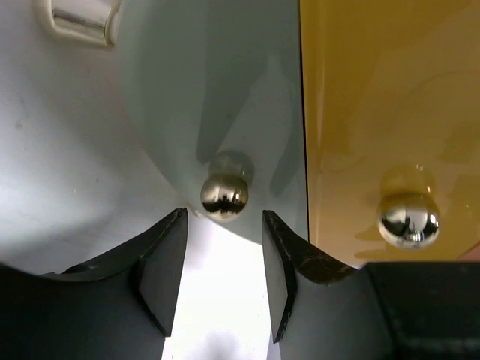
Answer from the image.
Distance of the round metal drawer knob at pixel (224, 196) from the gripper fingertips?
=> My estimate: 0.7 in.
